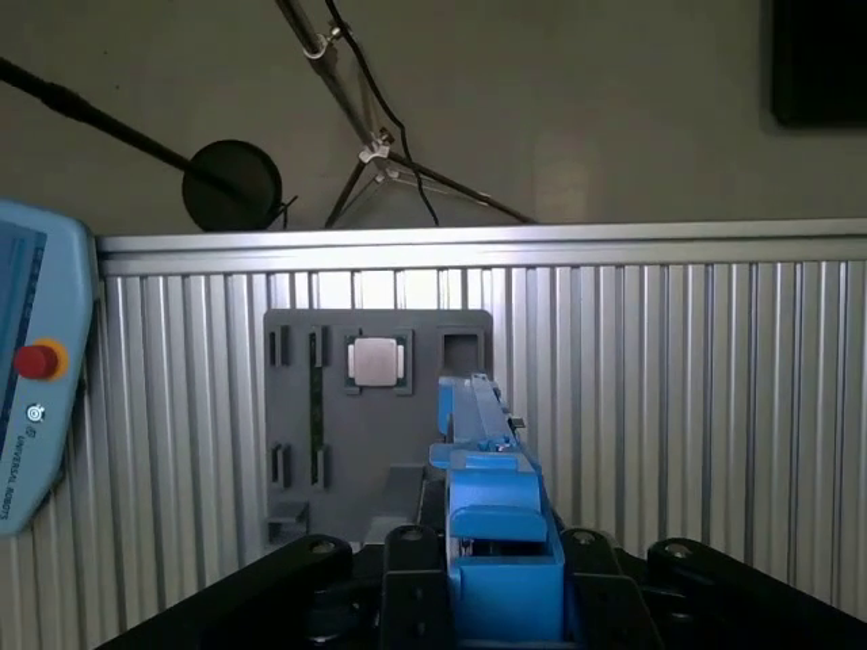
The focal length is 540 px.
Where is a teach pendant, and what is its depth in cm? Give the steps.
Position in the image: (27, 379)
Edges: (49, 211), (49, 489)
Span in pixels = 489 - 211 = 278 px
Real span ≈ 24.5 cm
Distance = focal length · real span / span in pixels = 540 · 24.5 / 278 = 47.6 cm
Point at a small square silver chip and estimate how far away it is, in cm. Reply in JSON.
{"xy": [375, 362], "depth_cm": 46.9}
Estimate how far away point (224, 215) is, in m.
1.235
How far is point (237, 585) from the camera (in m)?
0.094
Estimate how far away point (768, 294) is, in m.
0.481
